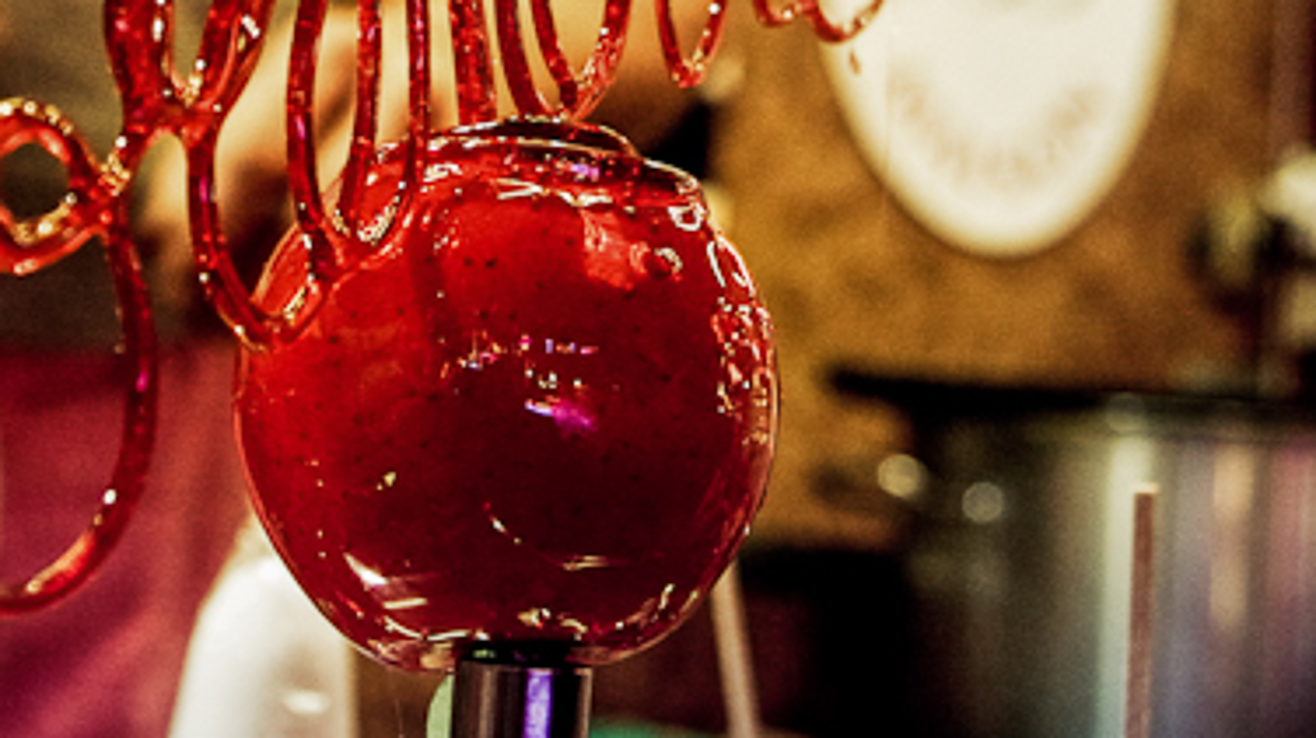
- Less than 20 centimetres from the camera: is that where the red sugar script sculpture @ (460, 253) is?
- no
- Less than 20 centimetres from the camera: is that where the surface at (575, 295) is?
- no
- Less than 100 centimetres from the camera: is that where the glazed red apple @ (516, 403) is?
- yes
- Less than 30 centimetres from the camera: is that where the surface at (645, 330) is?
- no
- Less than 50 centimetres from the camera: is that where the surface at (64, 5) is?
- no
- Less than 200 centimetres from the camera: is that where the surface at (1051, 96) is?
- yes
